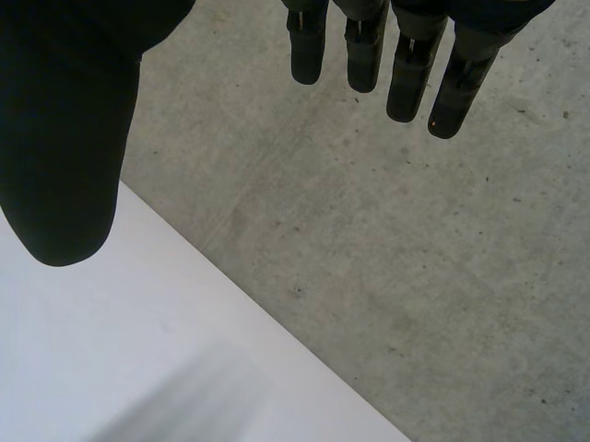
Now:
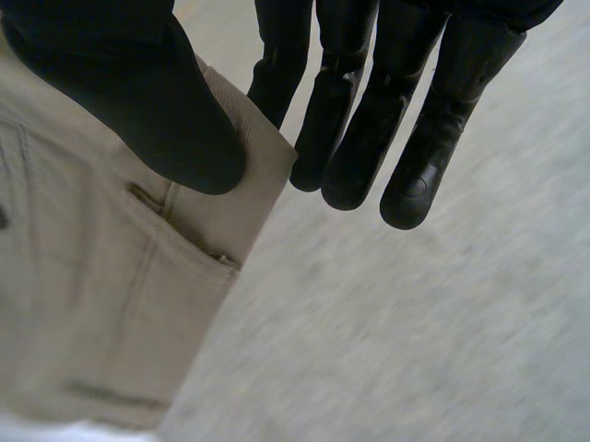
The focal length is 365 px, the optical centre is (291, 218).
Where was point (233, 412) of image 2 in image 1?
[338, 288]
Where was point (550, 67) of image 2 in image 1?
out of view
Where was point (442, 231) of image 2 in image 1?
[536, 98]
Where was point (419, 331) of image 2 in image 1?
[514, 202]
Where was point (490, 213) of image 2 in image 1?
out of view
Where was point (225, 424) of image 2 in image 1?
[332, 299]
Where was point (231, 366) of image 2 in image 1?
[332, 250]
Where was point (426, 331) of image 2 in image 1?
[521, 201]
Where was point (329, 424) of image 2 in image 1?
[427, 293]
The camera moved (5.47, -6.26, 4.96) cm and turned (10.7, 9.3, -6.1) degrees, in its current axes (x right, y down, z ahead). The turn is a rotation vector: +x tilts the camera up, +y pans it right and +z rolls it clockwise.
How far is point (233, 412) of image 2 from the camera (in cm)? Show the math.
Same point in image 1: (338, 288)
Lens distortion: small
With the camera's turn undone = (338, 288) rotated by (-10.7, -9.3, 6.1) degrees = (268, 363)
Disparity in y = 363 − 412 = -49 px
Pixels from centre = 363 − 218 = 145 px
Depth = (focal length × move down − pixels from centre × move ahead) / disparity = (365 × (-6.26) − 145 × 4.96) / (-49) = (-2284.9 − 719.2) / (-49) = -3004.1 / (-49) = 61.3 cm
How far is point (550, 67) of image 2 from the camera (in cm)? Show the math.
Same point in image 1: out of view, so can't triangulate
Depth ≈ 64.9 cm
